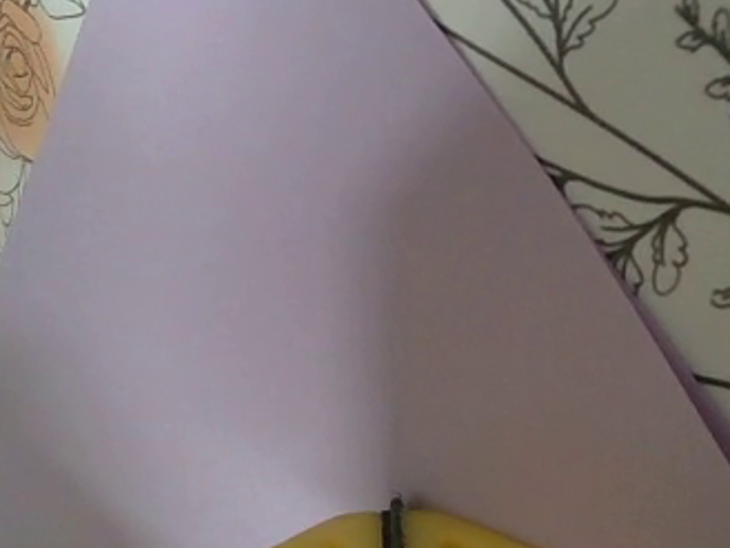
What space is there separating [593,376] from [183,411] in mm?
69

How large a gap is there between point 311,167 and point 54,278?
7.1 centimetres

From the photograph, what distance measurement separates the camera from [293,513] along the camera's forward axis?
10.9cm

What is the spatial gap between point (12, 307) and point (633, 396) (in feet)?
0.406

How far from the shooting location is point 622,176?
6.3cm

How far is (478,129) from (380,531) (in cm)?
4.0

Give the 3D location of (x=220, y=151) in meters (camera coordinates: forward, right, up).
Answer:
(0.097, -0.016, 0.014)

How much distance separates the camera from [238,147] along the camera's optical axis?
9.5 cm

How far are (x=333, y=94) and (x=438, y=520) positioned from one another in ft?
0.142

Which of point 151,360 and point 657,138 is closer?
point 657,138

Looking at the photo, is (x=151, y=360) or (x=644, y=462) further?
(x=151, y=360)

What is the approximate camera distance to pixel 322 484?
10.3cm

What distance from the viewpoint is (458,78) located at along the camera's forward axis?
7.1 cm

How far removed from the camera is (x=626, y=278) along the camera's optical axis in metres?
0.066

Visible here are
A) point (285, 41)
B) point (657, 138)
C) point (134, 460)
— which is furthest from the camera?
point (134, 460)

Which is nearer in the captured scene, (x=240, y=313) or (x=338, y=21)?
(x=338, y=21)

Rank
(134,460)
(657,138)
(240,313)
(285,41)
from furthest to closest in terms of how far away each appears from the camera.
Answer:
(134,460), (240,313), (285,41), (657,138)

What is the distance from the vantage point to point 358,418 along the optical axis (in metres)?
0.094

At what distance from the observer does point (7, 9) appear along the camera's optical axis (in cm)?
12.5

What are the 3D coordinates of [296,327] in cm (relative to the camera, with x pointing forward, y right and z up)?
(9.7, -0.8, -0.6)

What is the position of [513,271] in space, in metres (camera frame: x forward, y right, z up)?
(0.073, 0.013, 0.000)

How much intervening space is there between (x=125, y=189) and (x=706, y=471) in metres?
0.080

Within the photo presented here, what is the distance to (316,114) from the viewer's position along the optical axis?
3.32 inches
